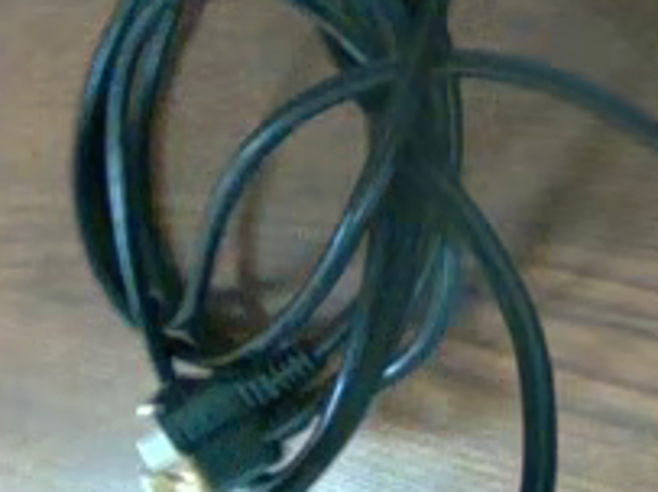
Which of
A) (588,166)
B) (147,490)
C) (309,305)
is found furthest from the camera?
(147,490)

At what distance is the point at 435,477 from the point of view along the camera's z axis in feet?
0.853

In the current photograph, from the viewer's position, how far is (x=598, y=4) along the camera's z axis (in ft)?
0.790

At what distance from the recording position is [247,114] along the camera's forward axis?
313mm

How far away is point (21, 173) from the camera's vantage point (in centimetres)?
38.5

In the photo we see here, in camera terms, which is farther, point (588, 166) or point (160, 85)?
point (160, 85)

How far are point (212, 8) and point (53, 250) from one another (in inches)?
4.07

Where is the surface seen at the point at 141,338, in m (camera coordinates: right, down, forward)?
(-0.055, 0.028, 0.322)

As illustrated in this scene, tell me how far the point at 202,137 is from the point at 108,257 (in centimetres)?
4.8

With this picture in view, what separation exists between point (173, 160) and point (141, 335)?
55mm

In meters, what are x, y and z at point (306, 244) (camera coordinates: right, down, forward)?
(-0.005, 0.000, 0.294)

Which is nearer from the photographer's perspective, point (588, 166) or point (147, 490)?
point (588, 166)

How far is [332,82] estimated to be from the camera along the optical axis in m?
0.270

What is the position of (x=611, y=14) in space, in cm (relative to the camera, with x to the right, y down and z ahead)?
(6.5, -5.3, 23.9)

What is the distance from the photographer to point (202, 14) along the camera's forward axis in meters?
0.330

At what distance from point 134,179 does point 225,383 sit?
3.64 inches

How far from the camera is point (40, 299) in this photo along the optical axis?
0.372 metres

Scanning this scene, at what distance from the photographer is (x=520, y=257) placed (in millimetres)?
249

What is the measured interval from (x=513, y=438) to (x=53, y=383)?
0.181 meters

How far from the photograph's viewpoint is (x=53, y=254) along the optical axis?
36.9cm

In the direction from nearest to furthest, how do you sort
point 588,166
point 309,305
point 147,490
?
point 588,166 → point 309,305 → point 147,490

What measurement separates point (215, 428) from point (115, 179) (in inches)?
4.05
